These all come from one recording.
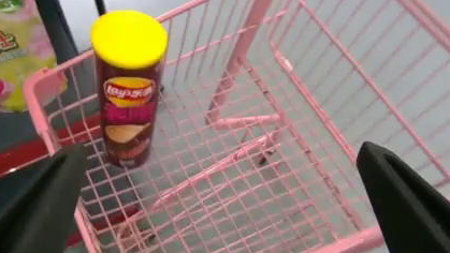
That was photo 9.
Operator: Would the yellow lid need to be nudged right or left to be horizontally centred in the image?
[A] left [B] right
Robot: [B]
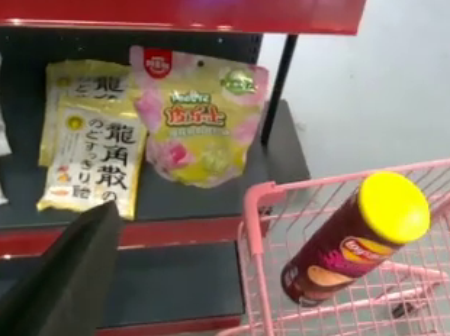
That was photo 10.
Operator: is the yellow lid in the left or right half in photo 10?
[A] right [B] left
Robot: [A]
